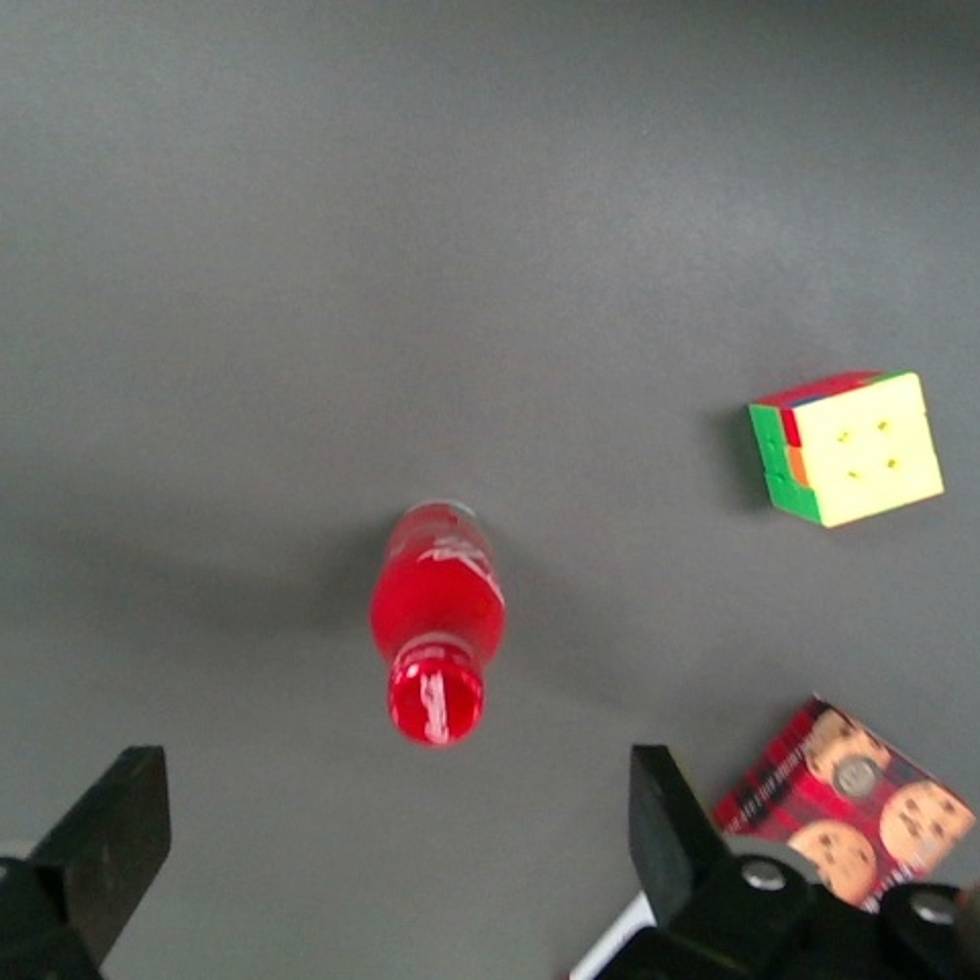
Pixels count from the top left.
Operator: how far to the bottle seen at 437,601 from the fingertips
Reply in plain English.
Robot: Right now, the bottle seen at 437,601 is 11.8 centimeters from the gripper tips.
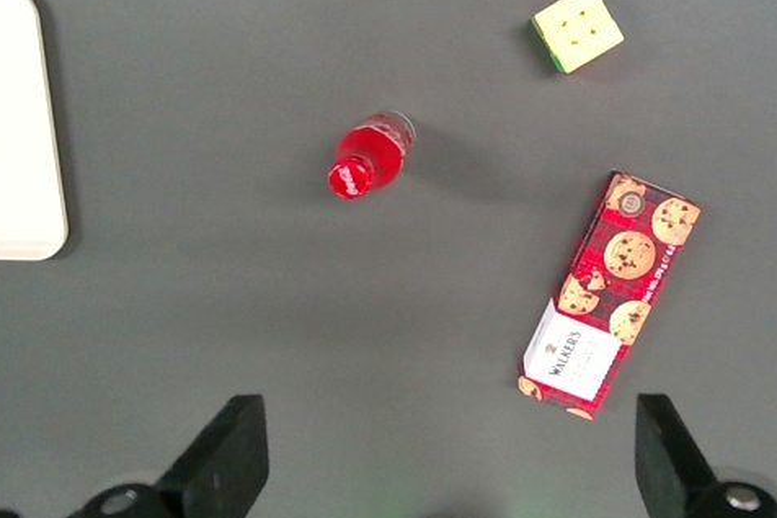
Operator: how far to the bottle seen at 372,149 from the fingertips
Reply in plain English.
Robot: Right now, the bottle seen at 372,149 is 33.5 centimeters from the gripper tips.
